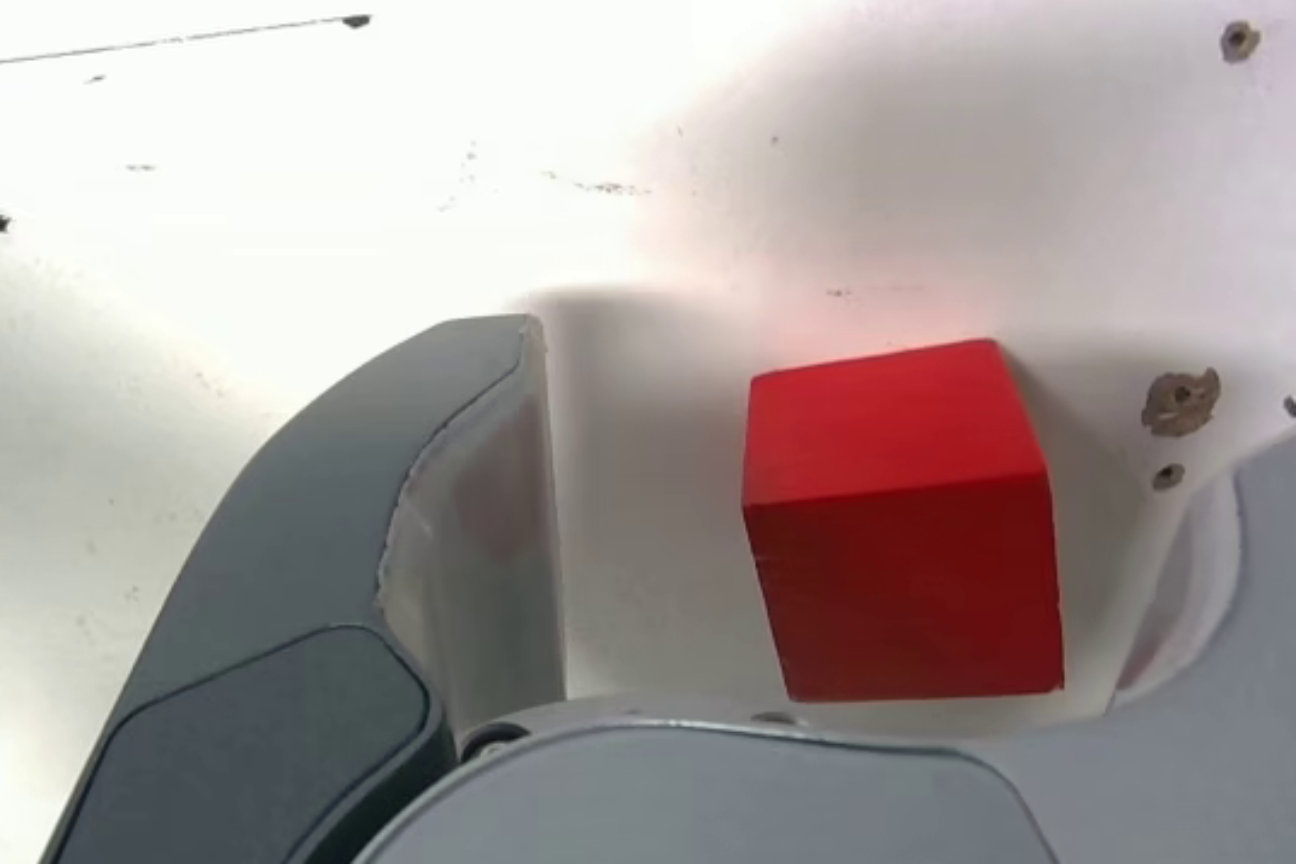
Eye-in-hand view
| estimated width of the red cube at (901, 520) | 1.5 in |
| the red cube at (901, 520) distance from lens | 5.0 in |
